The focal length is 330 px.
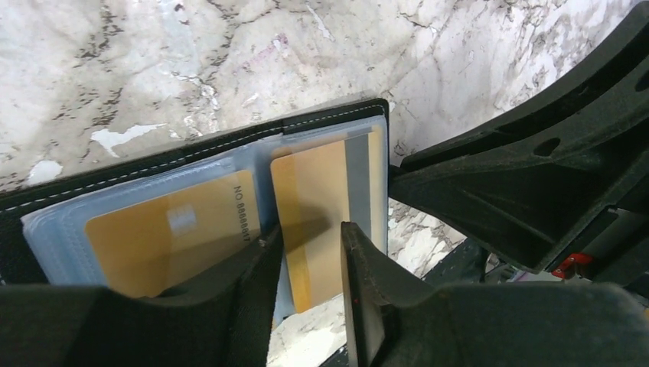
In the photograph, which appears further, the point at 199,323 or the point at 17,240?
the point at 17,240

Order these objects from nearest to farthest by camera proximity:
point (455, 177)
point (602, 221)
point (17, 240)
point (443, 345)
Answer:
point (443, 345)
point (17, 240)
point (602, 221)
point (455, 177)

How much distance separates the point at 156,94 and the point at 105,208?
0.039 meters

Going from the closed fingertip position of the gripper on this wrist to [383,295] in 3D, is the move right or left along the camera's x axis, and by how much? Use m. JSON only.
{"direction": "right", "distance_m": 0.019}

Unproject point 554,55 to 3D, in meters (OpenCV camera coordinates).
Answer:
(0.216, -0.126, 0.313)

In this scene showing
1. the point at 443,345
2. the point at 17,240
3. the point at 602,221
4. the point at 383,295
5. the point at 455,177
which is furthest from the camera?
the point at 455,177

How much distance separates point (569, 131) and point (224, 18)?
0.127 meters

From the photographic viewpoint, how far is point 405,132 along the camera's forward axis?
7.77 inches

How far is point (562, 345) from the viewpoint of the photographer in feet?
0.100

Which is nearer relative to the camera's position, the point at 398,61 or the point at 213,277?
the point at 213,277

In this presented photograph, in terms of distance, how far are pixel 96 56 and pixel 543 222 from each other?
175 millimetres

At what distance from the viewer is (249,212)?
0.129 metres

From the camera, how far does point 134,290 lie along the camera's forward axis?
109mm

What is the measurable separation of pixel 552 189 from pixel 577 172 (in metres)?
0.012

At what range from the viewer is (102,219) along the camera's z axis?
97 mm

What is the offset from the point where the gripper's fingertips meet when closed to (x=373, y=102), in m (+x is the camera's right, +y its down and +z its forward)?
(0.030, -0.061, 0.018)

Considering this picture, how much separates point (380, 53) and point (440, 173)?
66 millimetres

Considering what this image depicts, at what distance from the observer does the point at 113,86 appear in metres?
0.098

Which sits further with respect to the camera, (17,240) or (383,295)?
(17,240)

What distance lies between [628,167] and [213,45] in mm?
144

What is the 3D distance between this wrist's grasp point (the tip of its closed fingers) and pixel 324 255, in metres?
0.021

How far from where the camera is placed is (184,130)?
0.375ft

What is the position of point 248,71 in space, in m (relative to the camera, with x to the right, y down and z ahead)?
(-0.030, -0.043, 0.123)

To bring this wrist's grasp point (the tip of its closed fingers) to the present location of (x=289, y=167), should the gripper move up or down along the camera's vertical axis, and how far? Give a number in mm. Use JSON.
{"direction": "up", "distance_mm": 27}

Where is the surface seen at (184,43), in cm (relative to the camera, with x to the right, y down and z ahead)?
(-4.6, -4.6, 10.6)

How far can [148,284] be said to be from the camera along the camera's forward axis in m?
0.111

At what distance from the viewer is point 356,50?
0.504 ft
